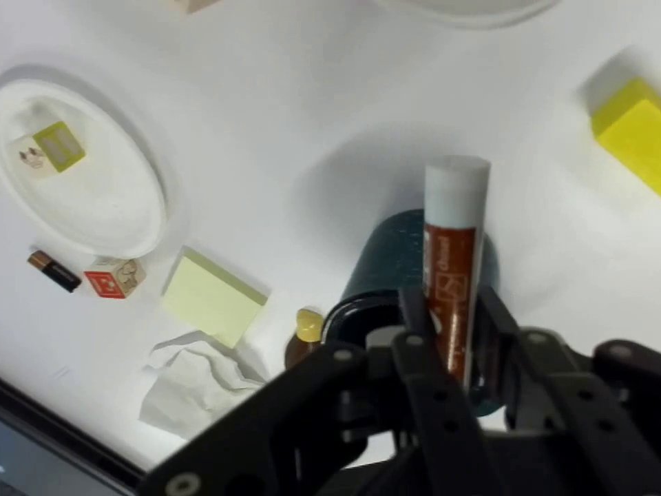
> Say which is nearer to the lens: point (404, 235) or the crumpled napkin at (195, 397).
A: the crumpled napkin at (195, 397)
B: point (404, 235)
B
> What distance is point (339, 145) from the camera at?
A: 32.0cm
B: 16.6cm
A
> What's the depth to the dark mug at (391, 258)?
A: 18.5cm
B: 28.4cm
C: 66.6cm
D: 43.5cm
B
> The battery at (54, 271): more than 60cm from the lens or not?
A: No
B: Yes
A
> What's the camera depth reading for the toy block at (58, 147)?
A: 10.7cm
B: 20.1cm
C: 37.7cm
C
